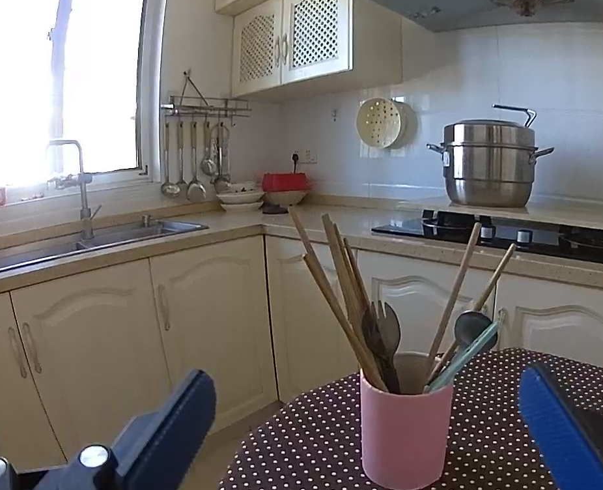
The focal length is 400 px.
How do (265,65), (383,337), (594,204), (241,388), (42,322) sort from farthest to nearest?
1. (265,65)
2. (241,388)
3. (594,204)
4. (42,322)
5. (383,337)

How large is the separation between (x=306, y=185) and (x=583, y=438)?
1913mm

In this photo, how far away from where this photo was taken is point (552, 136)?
3.676ft

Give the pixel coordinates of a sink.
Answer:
(83,244)

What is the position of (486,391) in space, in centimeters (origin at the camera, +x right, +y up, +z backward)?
(23.2, -18.7, -44.6)

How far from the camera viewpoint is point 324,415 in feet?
1.44

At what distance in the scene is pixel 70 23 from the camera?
1336mm

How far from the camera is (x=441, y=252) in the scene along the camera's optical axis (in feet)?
2.99

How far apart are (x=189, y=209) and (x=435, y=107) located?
1133 mm

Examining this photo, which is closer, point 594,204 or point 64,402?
point 64,402

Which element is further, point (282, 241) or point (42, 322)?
point (282, 241)

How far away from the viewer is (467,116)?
134.3 centimetres

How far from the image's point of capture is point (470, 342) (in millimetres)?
285

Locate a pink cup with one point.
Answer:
(406, 436)

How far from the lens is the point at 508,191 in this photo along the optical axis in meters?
0.99

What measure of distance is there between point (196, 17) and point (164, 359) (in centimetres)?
149.9

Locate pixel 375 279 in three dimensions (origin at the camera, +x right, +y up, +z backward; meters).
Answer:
(0.200, -0.093, -1.071)

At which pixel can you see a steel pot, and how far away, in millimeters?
[490,165], 986 millimeters

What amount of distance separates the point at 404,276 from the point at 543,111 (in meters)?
0.78

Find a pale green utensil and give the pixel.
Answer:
(463, 356)

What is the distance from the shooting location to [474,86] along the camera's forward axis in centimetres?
130.0
